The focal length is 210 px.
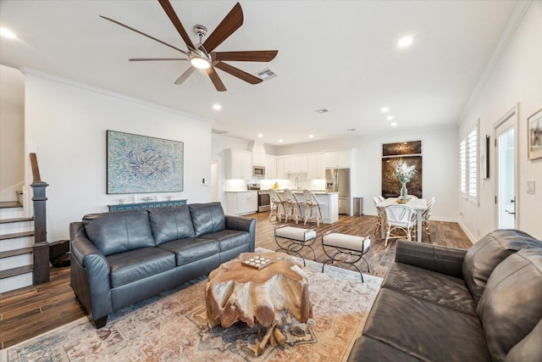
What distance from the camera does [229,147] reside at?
26.8 ft

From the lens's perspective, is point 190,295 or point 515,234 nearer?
point 515,234

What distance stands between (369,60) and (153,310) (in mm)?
4006

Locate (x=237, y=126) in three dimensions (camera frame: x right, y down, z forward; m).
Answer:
(-1.04, -1.69, 6.67)

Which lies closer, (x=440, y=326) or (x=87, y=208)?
(x=440, y=326)

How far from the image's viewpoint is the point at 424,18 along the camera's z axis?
2.20 metres

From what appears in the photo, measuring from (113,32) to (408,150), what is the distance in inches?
314

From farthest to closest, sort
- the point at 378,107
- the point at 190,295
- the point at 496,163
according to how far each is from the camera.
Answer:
the point at 378,107 → the point at 496,163 → the point at 190,295

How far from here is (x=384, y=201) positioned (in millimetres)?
5082

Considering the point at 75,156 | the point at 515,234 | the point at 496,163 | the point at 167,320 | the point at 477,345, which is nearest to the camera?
the point at 477,345

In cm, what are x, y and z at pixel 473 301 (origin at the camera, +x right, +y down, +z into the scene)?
(138, 82, 145)

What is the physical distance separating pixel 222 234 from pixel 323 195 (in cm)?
401

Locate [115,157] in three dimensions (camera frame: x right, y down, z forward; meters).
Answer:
(-3.03, -0.46, 4.17)

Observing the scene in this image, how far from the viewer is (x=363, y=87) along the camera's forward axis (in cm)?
386

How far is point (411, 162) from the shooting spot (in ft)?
23.2

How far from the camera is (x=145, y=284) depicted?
217cm

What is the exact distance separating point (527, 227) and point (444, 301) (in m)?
1.45

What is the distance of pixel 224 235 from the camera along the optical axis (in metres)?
3.14

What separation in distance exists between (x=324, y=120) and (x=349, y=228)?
9.96ft

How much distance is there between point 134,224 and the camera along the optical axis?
106 inches

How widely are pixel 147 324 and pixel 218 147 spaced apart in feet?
21.1

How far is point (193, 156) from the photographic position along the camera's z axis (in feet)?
18.3

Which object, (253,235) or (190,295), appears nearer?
(190,295)
